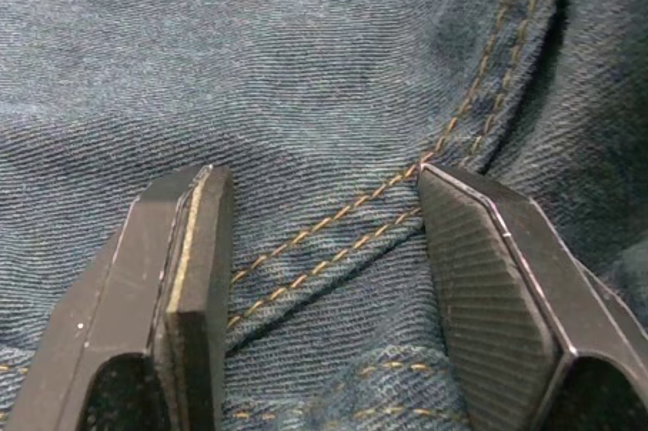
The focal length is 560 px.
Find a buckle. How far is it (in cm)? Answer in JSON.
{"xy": [590, 430], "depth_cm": 5.7}
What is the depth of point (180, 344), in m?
0.062
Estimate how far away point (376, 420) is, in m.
0.070
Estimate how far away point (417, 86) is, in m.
0.109
